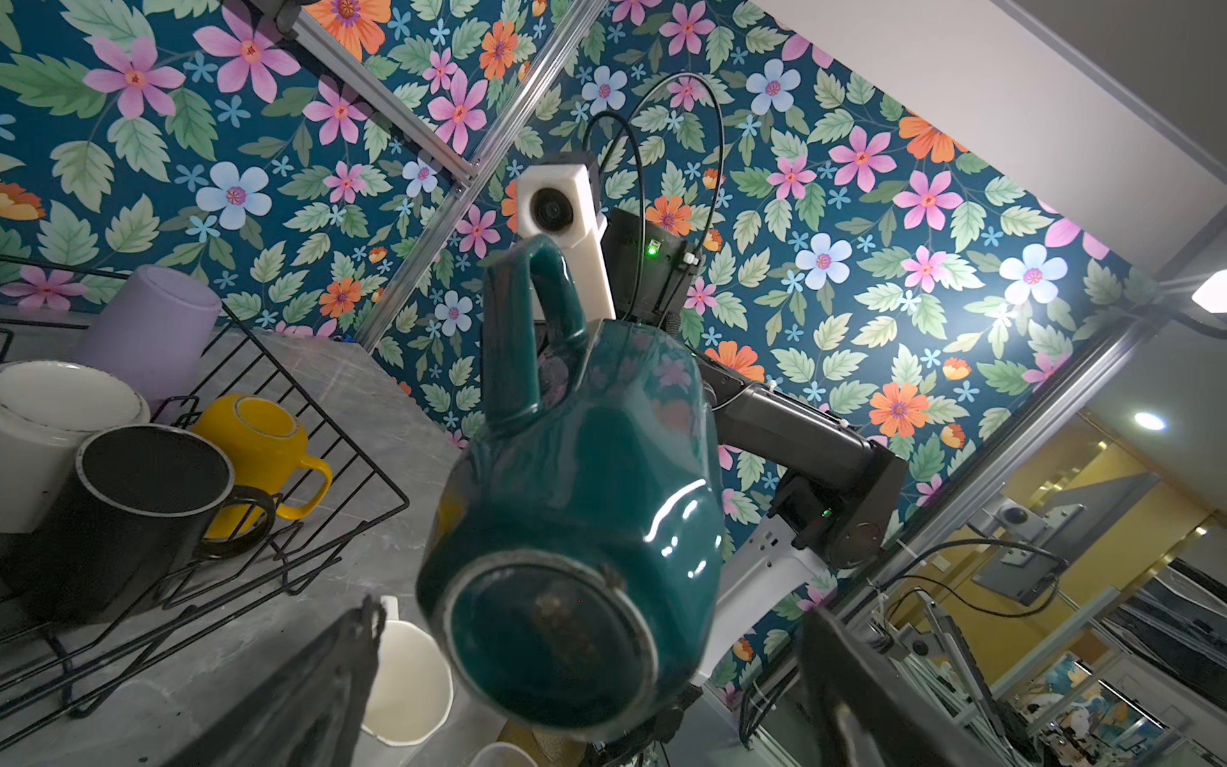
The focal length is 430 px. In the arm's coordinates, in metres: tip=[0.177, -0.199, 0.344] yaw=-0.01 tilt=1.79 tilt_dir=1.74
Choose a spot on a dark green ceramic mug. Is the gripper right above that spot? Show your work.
Dark green ceramic mug: at (569, 576)
Spot straight below the gripper: (567, 656)
Error right in the image ≈ -0.014 m
Error up in the image ≈ -0.007 m, after correcting for the viewing angle (in raw pixels, the point is above the landing spot)
Image right, in the arm's axes = (cos(yaw), sin(yaw)) = (cos(-0.01), sin(-0.01)) = (1.000, -0.010)
Image up, in the arm's axes = (-sin(yaw), cos(yaw)) = (0.010, 1.000)
Move = error right * image right + error up * image up = -0.014 * (1.000, -0.010) + (-0.007) * (0.010, 1.000) = (-0.014, -0.007) m
Goal = tip + move = (0.177, -0.199) + (-0.014, -0.007) = (0.163, -0.206) m
Distance to move = sqrt((-0.014)^2 + (-0.007)^2) = 0.016 m
Lined up (within 0.02 m)? 0.016 < 0.02, so yes
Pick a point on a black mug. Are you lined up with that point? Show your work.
Black mug: at (142, 496)
Spot straight below the gripper: (567, 656)
Error right in the image ≈ -0.188 m
Error up in the image ≈ 0.168 m
Image right, in the arm's axes = (cos(yaw), sin(yaw)) = (cos(-0.01), sin(-0.01)) = (1.000, -0.010)
Image up, in the arm's axes = (-sin(yaw), cos(yaw)) = (0.010, 1.000)
Move = error right * image right + error up * image up = -0.188 * (1.000, -0.010) + 0.168 * (0.010, 1.000) = (-0.186, 0.170) m
Goal = tip + move = (0.177, -0.199) + (-0.186, 0.170) = (-0.009, -0.029) m
Distance to move = sqrt((-0.186)^2 + 0.170^2) = 0.252 m
Lined up (within 0.02 m)? 0.252 >= 0.02, so no
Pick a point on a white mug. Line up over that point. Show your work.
White mug: at (83, 401)
Spot straight below the gripper: (567, 656)
Error right in the image ≈ -0.277 m
Error up in the image ≈ 0.213 m
Image right, in the arm's axes = (cos(yaw), sin(yaw)) = (cos(-0.01), sin(-0.01)) = (1.000, -0.010)
Image up, in the arm's axes = (-sin(yaw), cos(yaw)) = (0.010, 1.000)
Move = error right * image right + error up * image up = -0.277 * (1.000, -0.010) + 0.213 * (0.010, 1.000) = (-0.275, 0.216) m
Goal = tip + move = (0.177, -0.199) + (-0.275, 0.216) = (-0.098, 0.017) m
Distance to move = sqrt((-0.275)^2 + 0.216^2) = 0.350 m
Lined up before moving (within 0.02 m)? 0.350 >= 0.02, so no
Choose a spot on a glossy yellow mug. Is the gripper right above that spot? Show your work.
Glossy yellow mug: at (245, 424)
Spot straight below the gripper: (567, 656)
Error right in the image ≈ -0.204 m
Error up in the image ≈ 0.263 m
Image right, in the arm's axes = (cos(yaw), sin(yaw)) = (cos(-0.01), sin(-0.01)) = (1.000, -0.010)
Image up, in the arm's axes = (-sin(yaw), cos(yaw)) = (0.010, 1.000)
Move = error right * image right + error up * image up = -0.204 * (1.000, -0.010) + 0.263 * (0.010, 1.000) = (-0.201, 0.265) m
Goal = tip + move = (0.177, -0.199) + (-0.201, 0.265) = (-0.024, 0.066) m
Distance to move = sqrt((-0.201)^2 + 0.265^2) = 0.333 m
Lined up (within 0.02 m)? 0.333 >= 0.02, so no
